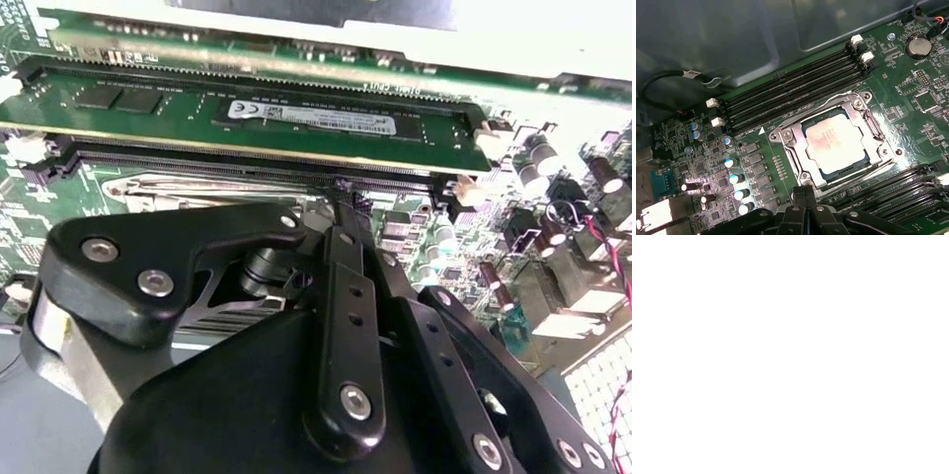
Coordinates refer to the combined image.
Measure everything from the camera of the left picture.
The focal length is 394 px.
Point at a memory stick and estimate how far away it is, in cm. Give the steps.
Position in the image: (297, 113)
Edge pixels: (20, 91), (476, 142)
Size in pixels = √((476 - 20)² + (142 - 91)²) = 459 px
Actual size ≈ 13.0 cm
Depth = focal length · actual size / size in pixels = 394 · 13.0 / 459 = 11.2 cm
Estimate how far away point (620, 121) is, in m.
0.13
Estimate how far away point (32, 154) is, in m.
0.12
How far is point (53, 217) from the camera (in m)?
0.17
